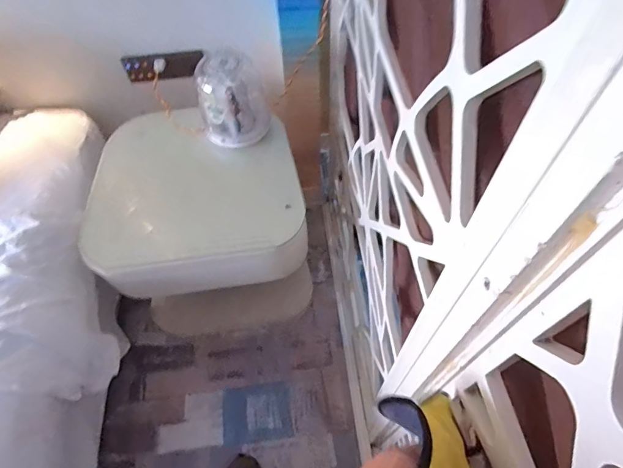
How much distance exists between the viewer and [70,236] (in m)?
1.021

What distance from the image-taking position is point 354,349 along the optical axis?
4.300ft

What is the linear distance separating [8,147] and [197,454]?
3.519 feet

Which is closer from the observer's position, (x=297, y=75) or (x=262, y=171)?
(x=297, y=75)

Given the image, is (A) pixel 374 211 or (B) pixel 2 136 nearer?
(A) pixel 374 211

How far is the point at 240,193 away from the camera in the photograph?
1.380 metres

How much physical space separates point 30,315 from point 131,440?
0.597 m

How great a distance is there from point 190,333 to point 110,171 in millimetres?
613

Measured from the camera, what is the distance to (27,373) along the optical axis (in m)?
0.864

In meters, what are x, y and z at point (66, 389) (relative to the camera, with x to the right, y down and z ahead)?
(-0.565, 0.359, 0.917)

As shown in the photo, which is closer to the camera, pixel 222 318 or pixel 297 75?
pixel 297 75

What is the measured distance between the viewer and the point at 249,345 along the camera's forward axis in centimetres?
140.8

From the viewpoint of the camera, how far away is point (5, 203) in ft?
3.507

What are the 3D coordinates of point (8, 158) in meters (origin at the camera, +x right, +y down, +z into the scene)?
(-0.867, -0.217, 1.141)

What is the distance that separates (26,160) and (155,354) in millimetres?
728

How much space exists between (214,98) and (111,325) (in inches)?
27.98

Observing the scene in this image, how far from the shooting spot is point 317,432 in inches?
48.58

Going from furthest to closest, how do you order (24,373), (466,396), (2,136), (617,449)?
(2,136) → (24,373) → (466,396) → (617,449)

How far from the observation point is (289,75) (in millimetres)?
1167

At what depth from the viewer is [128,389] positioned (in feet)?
4.398

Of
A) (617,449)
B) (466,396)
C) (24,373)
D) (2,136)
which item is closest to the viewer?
(617,449)

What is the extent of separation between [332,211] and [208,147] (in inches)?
23.61

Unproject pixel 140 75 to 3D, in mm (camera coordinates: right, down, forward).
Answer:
(-537, -498, 1248)
